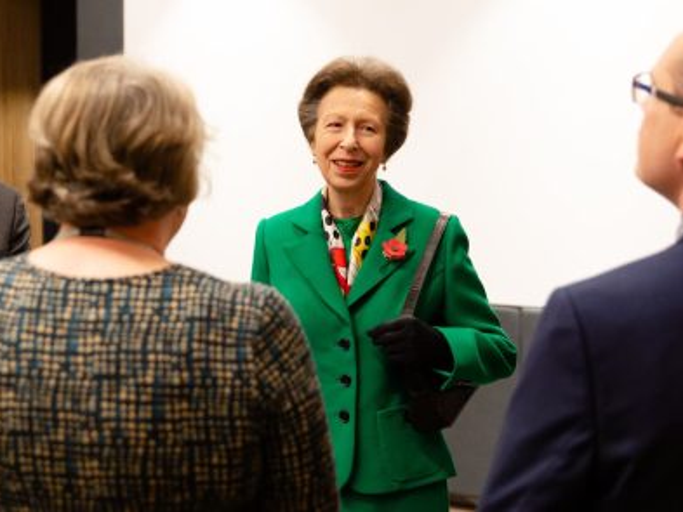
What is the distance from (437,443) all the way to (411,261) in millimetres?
403

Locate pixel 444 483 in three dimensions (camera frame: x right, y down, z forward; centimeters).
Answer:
(22, 50, 261)

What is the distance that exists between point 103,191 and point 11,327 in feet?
0.65

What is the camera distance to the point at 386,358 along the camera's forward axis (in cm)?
256

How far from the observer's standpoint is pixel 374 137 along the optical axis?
272cm

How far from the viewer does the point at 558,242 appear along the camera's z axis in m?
4.67

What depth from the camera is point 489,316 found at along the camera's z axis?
2.66 m

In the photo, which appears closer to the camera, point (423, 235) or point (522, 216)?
point (423, 235)

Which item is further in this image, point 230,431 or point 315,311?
point 315,311

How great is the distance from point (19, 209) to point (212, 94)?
1.64 m

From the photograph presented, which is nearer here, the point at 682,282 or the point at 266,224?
the point at 682,282

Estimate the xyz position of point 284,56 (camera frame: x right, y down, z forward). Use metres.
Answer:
(-0.23, -0.80, 4.73)

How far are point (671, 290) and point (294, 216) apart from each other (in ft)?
4.80

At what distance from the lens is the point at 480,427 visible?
4917 mm

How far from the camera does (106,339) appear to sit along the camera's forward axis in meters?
1.38

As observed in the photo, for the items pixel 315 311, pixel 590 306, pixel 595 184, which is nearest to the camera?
pixel 590 306

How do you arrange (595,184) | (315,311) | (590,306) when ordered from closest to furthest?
(590,306) → (315,311) → (595,184)

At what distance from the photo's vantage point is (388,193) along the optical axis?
276cm

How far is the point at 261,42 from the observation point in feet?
15.5

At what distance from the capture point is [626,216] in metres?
4.54

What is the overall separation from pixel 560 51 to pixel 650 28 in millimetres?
338

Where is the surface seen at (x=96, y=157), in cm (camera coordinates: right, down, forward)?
(-30, -12, 141)

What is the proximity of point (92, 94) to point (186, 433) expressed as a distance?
0.43 m
